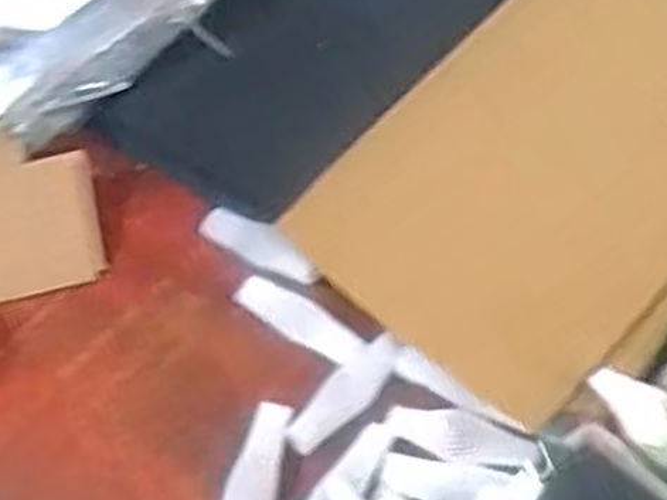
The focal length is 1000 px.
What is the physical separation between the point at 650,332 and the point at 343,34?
337 millimetres

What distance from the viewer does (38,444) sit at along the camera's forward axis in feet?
2.01

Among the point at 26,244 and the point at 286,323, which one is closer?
the point at 286,323

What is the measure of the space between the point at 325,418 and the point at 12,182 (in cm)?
27.3

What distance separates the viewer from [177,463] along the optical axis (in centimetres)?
58.4

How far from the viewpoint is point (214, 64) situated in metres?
0.72

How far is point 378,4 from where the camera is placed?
0.74 metres

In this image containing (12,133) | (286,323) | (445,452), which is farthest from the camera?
(12,133)

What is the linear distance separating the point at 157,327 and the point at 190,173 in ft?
0.40

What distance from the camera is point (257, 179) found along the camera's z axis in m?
0.70

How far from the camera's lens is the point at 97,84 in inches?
27.76

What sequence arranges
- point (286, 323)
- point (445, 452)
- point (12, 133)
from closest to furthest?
point (445, 452), point (286, 323), point (12, 133)

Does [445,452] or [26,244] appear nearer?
[445,452]

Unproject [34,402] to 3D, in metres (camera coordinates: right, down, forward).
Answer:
(-0.173, 0.089, 0.631)

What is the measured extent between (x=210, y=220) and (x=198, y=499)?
0.588 feet

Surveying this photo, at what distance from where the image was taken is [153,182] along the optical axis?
2.318ft

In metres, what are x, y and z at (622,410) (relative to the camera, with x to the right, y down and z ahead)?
(0.142, 0.079, 0.482)

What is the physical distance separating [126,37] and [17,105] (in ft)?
0.28

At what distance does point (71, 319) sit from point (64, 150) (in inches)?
4.46

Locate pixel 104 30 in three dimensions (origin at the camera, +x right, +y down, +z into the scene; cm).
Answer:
(-15.5, -15.1, 70.7)

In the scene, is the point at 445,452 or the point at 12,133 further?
the point at 12,133

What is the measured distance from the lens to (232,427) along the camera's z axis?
58.9 centimetres

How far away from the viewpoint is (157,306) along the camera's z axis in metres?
0.65
